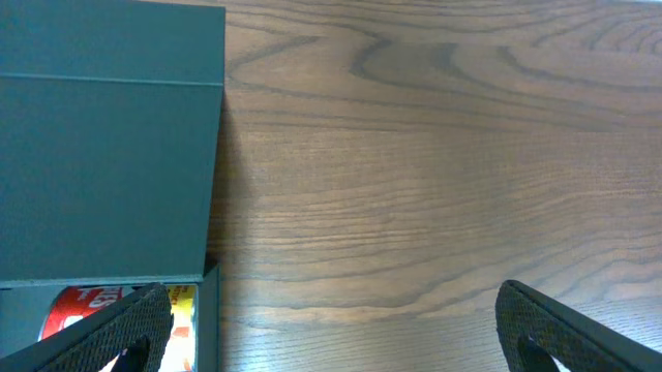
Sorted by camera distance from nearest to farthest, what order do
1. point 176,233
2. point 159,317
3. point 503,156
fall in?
point 159,317, point 176,233, point 503,156

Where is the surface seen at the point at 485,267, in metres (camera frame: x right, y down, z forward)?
(0.167, 0.088, 0.354)

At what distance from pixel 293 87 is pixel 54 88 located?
0.208 meters

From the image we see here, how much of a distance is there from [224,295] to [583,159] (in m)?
0.416

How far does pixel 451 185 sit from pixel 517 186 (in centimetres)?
7.9

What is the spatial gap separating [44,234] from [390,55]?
0.333m

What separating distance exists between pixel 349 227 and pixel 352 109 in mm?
119

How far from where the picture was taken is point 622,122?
391 millimetres

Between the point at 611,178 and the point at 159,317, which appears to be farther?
the point at 611,178

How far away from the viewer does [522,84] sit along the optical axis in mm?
373

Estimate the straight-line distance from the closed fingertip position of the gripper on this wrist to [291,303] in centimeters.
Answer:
24.1

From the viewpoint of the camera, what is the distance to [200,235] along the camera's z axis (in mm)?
245

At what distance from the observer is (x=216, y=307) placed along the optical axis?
0.300m

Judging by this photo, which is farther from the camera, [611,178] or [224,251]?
[611,178]

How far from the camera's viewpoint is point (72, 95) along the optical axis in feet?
0.945

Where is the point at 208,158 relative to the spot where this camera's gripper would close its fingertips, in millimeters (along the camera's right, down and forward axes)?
(-99, -56, 183)

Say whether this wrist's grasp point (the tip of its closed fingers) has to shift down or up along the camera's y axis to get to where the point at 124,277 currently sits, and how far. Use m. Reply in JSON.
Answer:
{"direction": "down", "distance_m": 0.028}

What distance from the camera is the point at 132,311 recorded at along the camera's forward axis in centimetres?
7.8

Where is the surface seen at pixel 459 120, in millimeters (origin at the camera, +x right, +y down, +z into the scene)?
(141, -69, 358)

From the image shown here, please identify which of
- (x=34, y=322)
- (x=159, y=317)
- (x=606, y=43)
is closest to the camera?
(x=159, y=317)

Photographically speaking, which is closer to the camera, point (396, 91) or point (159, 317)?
point (159, 317)

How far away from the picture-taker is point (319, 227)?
32.8 cm

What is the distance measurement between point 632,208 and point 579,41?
204 mm

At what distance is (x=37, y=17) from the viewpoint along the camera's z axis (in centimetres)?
29.7

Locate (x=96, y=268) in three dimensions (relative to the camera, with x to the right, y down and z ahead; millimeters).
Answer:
(-156, 56, 224)

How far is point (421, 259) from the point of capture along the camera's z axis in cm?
34.3

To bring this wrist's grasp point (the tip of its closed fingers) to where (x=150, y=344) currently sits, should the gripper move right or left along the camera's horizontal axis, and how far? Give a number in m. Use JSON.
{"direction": "left", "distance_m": 0.045}
